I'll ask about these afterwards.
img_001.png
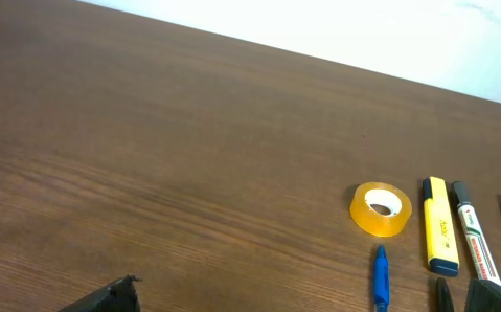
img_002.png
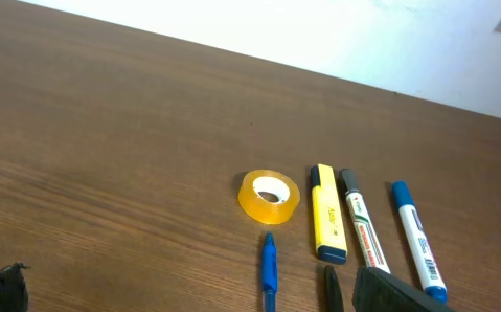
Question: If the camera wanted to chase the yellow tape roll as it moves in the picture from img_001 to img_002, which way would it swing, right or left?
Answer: Left

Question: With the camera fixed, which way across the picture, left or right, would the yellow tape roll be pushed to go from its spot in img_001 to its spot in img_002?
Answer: Left

